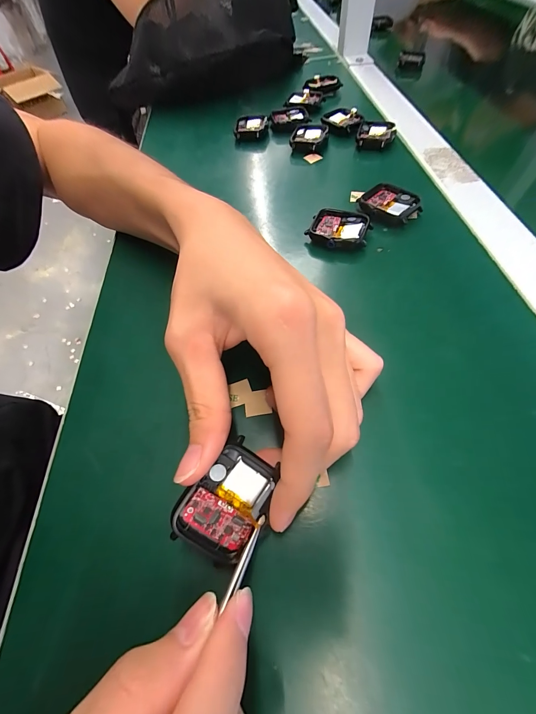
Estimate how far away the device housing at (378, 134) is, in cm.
31.0
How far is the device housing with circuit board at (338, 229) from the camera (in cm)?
23.2
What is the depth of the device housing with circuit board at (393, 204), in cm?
24.6
